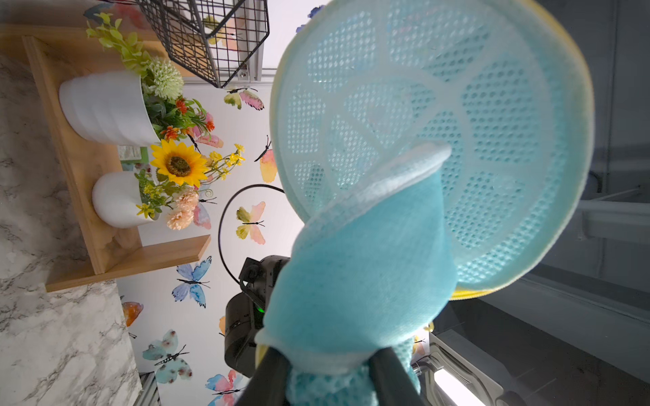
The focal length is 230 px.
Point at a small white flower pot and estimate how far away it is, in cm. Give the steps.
Location: (102, 102)
Opposite edges: (70, 124), (143, 102)
Apparent size = √((143 - 70)² + (124 - 102)²) = 76 px
Actual size ≈ 11.9 cm
Distance = focal length × actual size / apparent size = 230 × 11.9 / 76 = 36.0 cm
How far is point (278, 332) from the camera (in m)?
0.073
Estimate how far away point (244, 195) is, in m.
0.674
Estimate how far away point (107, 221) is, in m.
0.402
